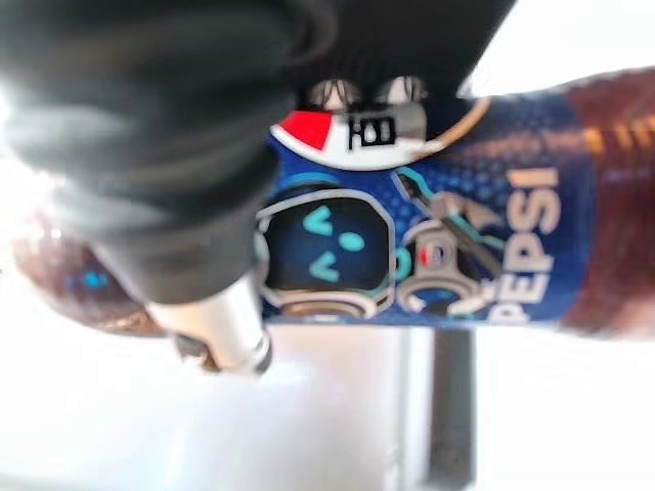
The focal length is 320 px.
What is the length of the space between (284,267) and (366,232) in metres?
0.020

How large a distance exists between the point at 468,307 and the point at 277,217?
5.3 centimetres

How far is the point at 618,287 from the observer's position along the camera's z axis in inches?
2.85

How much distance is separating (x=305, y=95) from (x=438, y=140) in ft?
0.107

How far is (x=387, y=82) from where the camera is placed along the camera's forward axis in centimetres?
7.5

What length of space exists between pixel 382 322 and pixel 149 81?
0.070 m

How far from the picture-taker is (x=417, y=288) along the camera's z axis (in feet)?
0.251

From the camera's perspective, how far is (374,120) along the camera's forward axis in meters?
0.073

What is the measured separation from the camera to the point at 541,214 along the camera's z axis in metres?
0.071

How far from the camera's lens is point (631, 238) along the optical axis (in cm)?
6.9

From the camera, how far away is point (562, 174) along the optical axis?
69 millimetres

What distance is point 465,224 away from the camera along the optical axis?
7.2cm

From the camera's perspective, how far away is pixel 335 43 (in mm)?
63

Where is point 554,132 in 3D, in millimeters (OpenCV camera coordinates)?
(53, -28, 71)

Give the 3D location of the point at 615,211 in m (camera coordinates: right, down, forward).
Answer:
(0.065, -0.011, 0.069)

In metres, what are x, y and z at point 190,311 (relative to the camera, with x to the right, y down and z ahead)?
(-0.023, 0.010, 0.062)

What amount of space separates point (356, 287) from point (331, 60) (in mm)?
48

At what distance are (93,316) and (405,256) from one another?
0.281ft
